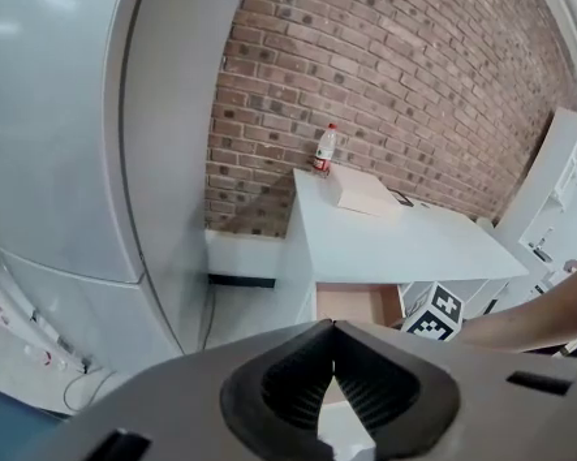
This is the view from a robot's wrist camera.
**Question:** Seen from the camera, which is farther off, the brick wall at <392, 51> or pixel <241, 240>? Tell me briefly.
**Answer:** The farther one is pixel <241, 240>.

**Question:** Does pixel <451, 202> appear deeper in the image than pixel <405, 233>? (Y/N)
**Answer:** Y

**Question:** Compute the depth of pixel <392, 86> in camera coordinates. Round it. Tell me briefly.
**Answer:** Pixel <392, 86> sits about 25 inches away.

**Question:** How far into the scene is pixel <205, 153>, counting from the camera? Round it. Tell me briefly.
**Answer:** It's 27 inches away.

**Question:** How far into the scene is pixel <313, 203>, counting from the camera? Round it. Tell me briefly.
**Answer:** 24 inches or so.

